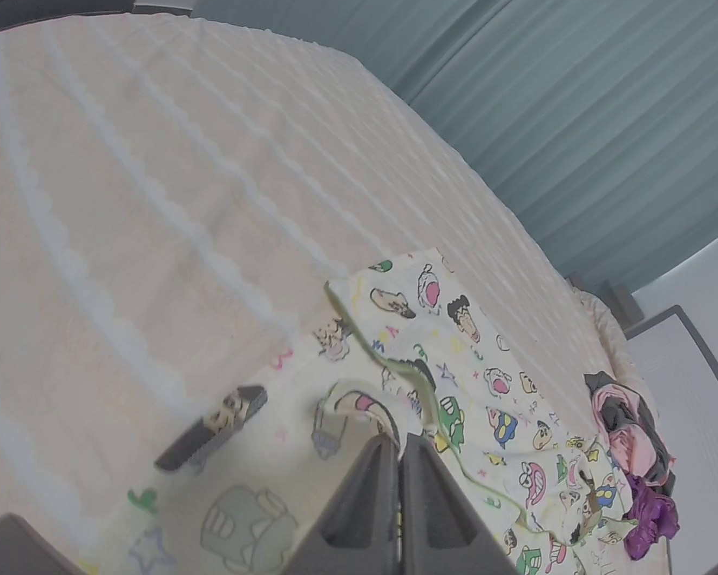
Okay, the spot at 578,207 versus the spot at 348,214: which one's closer to the camera?
The spot at 348,214.

The spot at 357,257: more than 10 cm from the lens or not?
Yes.

Need depth of the spot at 570,146 from the camera.
103.0 cm.

the depth at the spot at 382,201?
36.9 cm.

From the camera, how far is the spot at 406,197?
42.9 cm.

How far from the camera would you say the spot at 565,226 is?
125.0 cm.

